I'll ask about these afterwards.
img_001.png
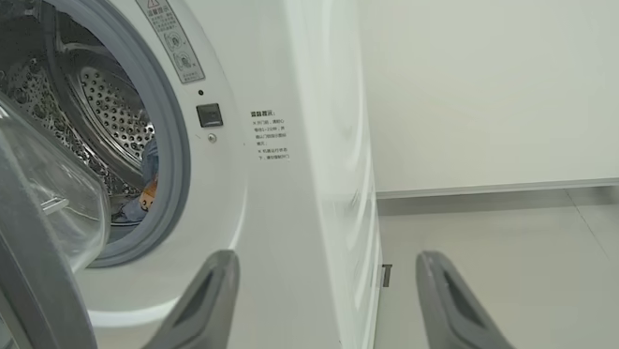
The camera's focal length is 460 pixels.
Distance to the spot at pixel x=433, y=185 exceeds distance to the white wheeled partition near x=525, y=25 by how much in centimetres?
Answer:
14.9 cm
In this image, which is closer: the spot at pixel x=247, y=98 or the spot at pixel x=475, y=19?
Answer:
the spot at pixel x=247, y=98
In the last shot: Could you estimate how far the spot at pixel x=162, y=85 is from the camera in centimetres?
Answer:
44.4 cm
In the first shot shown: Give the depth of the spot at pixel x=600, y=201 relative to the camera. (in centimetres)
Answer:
110.9 cm
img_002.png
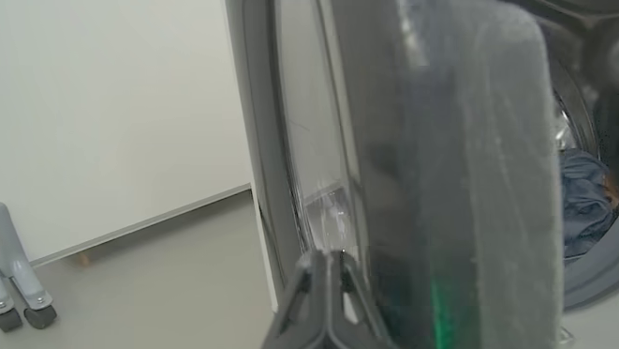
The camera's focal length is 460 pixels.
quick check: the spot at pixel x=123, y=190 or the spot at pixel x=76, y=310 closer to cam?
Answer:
the spot at pixel x=76, y=310
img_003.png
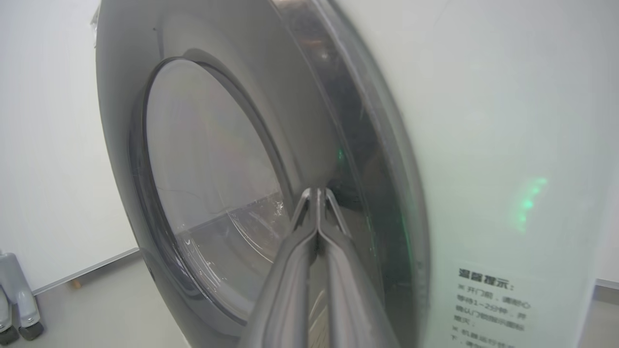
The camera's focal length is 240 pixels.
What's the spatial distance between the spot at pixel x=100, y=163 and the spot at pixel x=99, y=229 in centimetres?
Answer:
25.2 cm
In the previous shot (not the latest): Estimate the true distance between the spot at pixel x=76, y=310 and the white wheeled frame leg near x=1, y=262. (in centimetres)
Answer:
21.1 cm
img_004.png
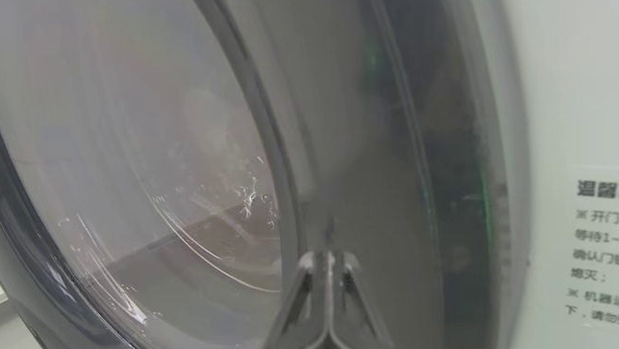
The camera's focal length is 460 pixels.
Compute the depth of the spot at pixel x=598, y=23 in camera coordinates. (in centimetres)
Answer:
13.8 cm
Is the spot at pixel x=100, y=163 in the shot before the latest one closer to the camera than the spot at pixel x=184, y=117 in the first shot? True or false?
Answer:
false
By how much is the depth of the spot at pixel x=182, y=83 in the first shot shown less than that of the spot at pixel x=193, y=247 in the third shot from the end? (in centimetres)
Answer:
74.5 cm
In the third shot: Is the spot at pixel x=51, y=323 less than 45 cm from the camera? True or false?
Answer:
false
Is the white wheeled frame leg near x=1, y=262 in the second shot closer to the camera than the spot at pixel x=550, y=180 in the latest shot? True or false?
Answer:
false
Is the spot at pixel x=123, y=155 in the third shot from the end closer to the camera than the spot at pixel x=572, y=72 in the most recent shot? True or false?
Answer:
false
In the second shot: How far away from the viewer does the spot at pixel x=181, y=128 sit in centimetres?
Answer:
114.1 cm
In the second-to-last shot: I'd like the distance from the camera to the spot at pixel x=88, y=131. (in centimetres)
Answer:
76.4 cm
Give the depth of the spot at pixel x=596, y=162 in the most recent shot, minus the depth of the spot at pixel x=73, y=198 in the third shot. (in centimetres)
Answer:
-63.3 cm
